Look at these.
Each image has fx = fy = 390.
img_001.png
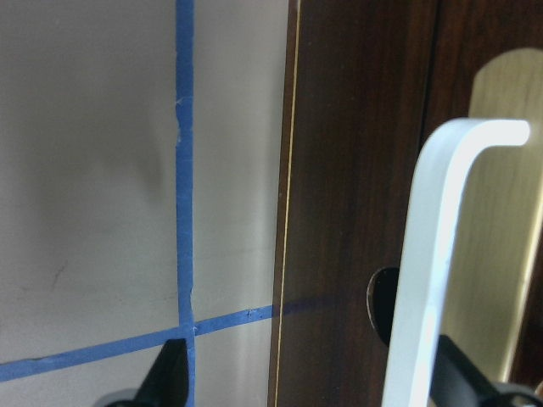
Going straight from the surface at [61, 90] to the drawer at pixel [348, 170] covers 15.0 centimeters.
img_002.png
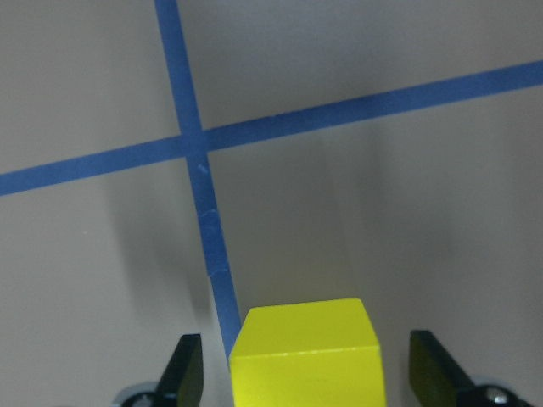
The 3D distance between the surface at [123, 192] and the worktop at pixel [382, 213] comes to 11.5 centimeters.
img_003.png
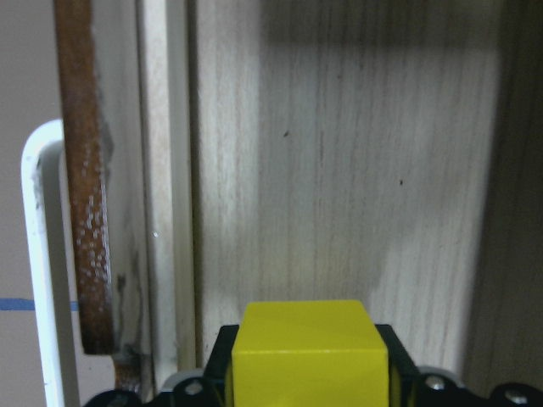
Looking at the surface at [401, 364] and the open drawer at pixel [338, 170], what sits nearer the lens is the surface at [401, 364].
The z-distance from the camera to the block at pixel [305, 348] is 13.1 centimeters.
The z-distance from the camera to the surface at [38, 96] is 27.4 centimeters.
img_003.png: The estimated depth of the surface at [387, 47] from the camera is 16.4 centimeters.
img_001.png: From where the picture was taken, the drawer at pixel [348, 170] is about 19.9 centimeters away.
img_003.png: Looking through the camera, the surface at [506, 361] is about 19.6 centimeters away.
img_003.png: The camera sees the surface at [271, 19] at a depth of 15.9 centimeters.
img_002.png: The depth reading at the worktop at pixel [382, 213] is 17.0 centimeters.
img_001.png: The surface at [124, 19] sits 20.3 centimeters from the camera.
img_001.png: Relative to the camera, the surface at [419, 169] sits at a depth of 11.4 centimeters.
